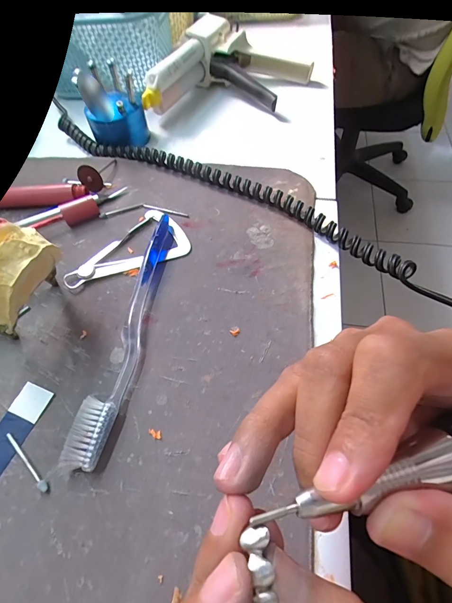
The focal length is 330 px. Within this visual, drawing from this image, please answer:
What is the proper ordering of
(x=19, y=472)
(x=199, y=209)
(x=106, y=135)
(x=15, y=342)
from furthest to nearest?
(x=106, y=135), (x=199, y=209), (x=15, y=342), (x=19, y=472)

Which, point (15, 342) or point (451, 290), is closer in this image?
point (15, 342)

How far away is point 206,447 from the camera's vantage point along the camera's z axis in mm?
184

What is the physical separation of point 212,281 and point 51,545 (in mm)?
176

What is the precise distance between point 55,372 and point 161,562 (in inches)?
4.91

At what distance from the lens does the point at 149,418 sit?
19.4cm

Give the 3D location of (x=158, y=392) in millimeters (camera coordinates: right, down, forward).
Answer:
(-41, 56, 202)

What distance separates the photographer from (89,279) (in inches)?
9.93

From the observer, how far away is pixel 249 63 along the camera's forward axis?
16.65 inches

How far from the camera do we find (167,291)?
9.61 inches

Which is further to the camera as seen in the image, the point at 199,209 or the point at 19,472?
the point at 199,209

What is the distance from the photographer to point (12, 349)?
0.23 metres

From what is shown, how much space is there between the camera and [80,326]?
23.2 centimetres

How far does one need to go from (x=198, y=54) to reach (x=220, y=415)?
40.9cm

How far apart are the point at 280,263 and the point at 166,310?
9.3cm

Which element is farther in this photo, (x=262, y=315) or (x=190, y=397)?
(x=262, y=315)

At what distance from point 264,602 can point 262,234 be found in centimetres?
23.0

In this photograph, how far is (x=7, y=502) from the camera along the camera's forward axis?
17.4cm

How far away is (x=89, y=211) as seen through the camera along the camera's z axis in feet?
0.94

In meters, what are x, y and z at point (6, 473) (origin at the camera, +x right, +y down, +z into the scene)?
(-0.120, 0.094, 0.181)

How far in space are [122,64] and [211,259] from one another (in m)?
0.29

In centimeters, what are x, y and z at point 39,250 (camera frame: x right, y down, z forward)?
(-10.3, -2.8, 18.3)

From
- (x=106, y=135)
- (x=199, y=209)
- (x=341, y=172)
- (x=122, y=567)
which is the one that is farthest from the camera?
(x=341, y=172)
